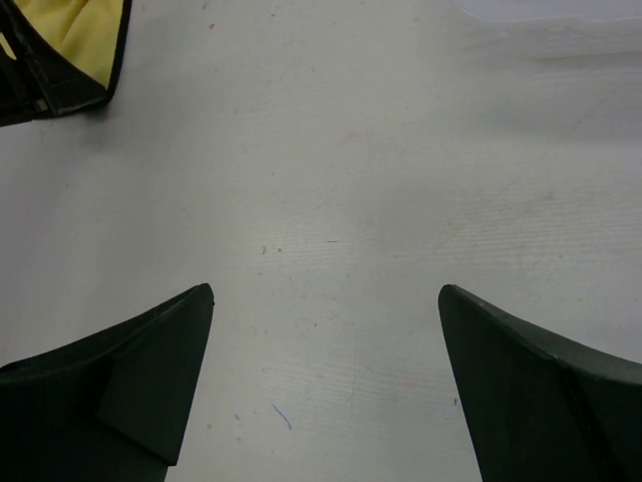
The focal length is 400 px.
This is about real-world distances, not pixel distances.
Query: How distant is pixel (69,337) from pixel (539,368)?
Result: Best guess: 48.4cm.
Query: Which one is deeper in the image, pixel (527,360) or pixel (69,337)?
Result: Farther: pixel (69,337)
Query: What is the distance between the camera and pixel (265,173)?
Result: It's roughly 34.0cm from the lens.
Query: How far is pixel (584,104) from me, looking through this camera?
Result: Roughly 24.4cm.
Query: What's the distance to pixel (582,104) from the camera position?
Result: Depth: 24.4cm.
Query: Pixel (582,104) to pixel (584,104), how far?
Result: Roughly 0.1cm in a straight line.
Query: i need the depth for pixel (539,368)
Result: The camera is 8.0cm from pixel (539,368).
